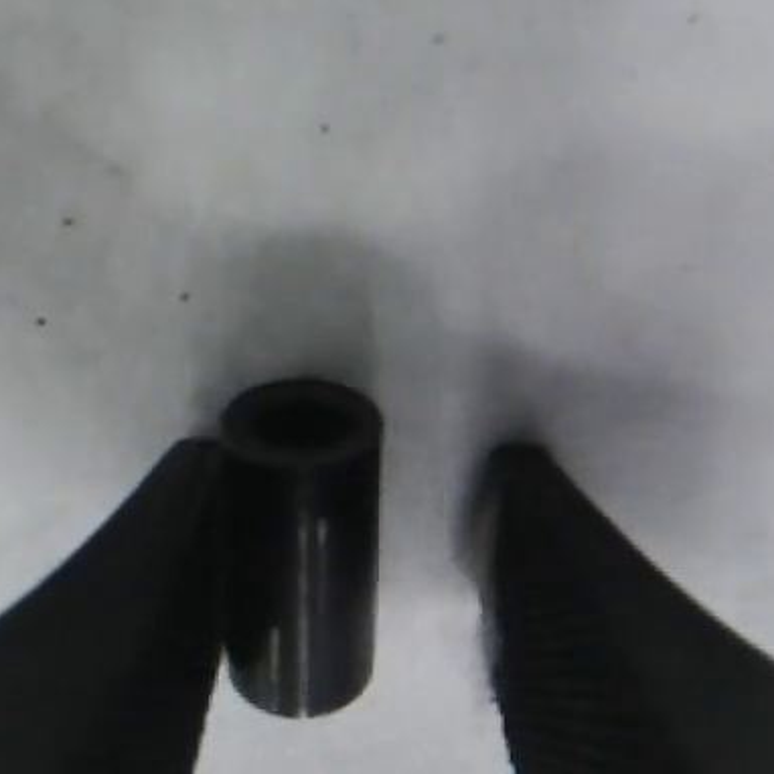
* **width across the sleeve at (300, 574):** 1.5 centimeters
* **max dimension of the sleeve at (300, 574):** 3.3 centimeters
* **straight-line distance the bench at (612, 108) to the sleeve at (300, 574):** 5.3 centimeters
